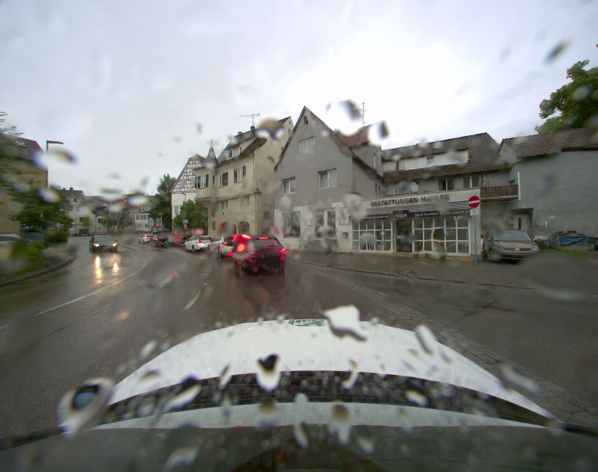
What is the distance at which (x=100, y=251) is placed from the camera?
2083cm

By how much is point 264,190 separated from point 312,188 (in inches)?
276

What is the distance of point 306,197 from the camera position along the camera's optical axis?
18.2 meters

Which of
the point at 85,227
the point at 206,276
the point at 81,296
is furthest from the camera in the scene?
the point at 85,227

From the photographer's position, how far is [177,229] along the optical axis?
43783 mm

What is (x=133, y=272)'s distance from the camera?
32.8 ft

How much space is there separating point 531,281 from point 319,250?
413 inches

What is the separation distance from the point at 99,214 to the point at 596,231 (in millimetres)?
96669

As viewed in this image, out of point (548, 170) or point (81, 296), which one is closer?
point (81, 296)

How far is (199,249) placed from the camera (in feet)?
63.0

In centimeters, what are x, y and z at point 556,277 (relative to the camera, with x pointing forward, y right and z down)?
(791, 894, 150)

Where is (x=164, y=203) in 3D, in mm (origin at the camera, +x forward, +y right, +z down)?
(68852, -42798, -9476)

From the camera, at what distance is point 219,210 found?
26.6 m

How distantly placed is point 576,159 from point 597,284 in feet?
53.2

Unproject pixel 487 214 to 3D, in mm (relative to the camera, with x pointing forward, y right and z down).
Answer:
(19929, 16411, -1780)

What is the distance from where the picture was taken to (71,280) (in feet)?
27.1

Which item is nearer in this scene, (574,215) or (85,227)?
(574,215)

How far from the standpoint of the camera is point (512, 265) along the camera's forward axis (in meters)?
10.3

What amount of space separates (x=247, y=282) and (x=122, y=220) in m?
69.4

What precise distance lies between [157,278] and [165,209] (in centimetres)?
7087

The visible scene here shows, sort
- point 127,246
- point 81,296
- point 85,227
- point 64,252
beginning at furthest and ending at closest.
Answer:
point 85,227 → point 127,246 → point 64,252 → point 81,296

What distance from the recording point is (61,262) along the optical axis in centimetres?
1289

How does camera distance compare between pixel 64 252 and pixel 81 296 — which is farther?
pixel 64 252
